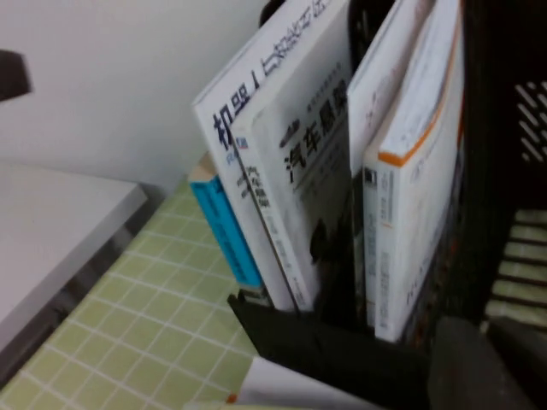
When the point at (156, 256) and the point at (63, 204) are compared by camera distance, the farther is the point at (63, 204).
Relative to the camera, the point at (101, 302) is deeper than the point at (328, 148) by 0.273m.
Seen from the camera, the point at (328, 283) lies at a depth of 0.413m.
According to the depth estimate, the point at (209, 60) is 0.626m from the camera.
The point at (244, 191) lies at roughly 0.327m from the camera.
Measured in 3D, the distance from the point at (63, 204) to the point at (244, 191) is 0.639m.
